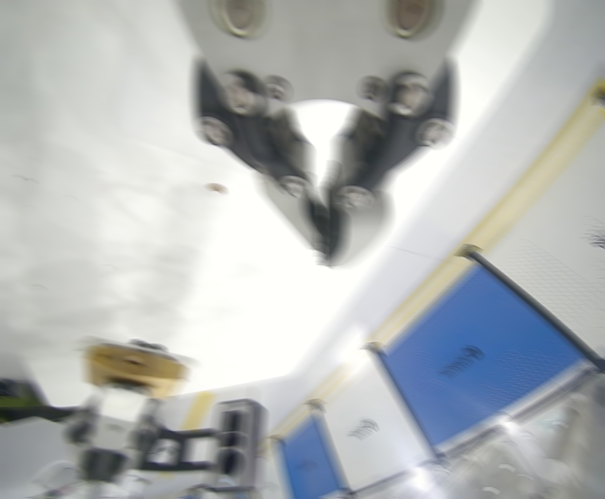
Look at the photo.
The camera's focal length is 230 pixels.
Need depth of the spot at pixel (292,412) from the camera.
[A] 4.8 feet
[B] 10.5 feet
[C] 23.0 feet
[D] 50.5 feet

B

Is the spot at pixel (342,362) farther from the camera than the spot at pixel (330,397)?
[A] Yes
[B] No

B

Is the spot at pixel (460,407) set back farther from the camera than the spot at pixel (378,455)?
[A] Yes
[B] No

B

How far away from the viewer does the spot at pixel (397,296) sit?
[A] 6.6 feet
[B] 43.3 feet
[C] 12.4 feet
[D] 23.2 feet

A

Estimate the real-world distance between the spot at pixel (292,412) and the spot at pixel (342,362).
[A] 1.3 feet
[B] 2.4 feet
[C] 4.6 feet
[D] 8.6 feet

C

